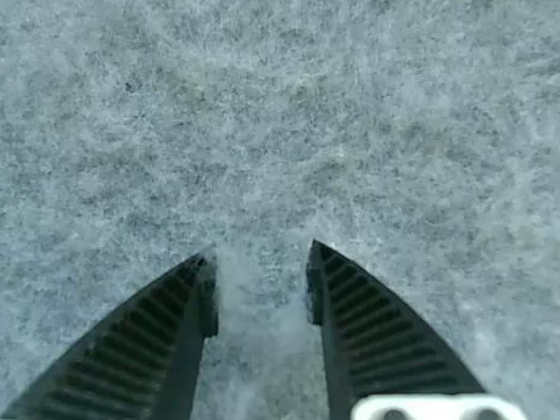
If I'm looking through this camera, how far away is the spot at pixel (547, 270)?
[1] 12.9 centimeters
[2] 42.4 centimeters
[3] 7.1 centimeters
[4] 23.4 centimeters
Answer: [1]
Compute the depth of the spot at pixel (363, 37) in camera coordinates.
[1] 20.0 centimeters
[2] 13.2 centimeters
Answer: [2]
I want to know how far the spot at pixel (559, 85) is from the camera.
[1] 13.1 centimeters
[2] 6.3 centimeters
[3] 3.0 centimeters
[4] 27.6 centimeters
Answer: [1]
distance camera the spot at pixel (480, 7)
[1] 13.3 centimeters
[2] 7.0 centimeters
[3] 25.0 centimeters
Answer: [1]
